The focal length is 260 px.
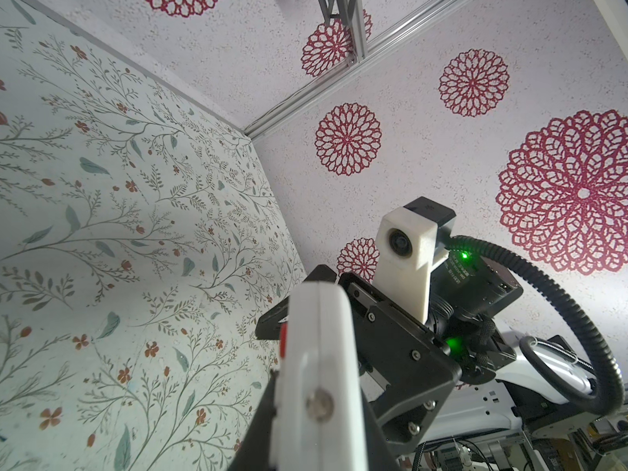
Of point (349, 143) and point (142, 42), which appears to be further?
point (349, 143)

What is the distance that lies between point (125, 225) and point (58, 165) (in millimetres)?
84

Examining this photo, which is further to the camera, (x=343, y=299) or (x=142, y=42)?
(x=142, y=42)

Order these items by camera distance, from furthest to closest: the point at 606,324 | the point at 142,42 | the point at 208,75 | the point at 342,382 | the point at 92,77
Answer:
the point at 606,324, the point at 208,75, the point at 142,42, the point at 92,77, the point at 342,382

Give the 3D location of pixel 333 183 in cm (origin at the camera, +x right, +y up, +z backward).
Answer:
(5.9, 15.5, -83.8)

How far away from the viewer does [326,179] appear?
843 millimetres

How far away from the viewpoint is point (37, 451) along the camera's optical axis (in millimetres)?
191

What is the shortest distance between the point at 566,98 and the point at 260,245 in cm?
83.8

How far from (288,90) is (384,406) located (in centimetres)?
82.5

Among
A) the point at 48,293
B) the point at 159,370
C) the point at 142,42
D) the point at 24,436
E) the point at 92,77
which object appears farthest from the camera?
the point at 142,42

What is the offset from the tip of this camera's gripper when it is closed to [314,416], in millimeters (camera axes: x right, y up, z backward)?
(0, 18, 45)

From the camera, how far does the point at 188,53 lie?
0.548 m

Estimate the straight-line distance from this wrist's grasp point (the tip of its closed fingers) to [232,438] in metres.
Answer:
0.331

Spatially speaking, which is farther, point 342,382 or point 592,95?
point 592,95

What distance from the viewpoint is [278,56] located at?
0.658 meters

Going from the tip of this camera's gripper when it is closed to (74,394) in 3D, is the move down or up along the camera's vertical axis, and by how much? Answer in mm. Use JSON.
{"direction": "down", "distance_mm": 74}

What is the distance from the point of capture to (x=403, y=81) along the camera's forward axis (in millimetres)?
759

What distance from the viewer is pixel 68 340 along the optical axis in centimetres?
23.2

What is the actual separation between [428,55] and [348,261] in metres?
0.603

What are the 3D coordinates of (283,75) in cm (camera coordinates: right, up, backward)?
(-8.4, 41.5, -72.6)

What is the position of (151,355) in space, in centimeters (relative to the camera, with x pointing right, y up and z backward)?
(-17.8, -12.3, -29.2)

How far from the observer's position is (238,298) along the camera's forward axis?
1.528 feet

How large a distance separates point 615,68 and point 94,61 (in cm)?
108.3

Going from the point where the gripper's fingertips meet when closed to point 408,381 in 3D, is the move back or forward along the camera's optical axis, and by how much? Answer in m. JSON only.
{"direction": "forward", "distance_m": 0.064}

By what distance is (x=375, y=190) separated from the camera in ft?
2.631

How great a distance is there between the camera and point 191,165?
1.651 feet

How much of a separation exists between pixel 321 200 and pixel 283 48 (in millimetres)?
396
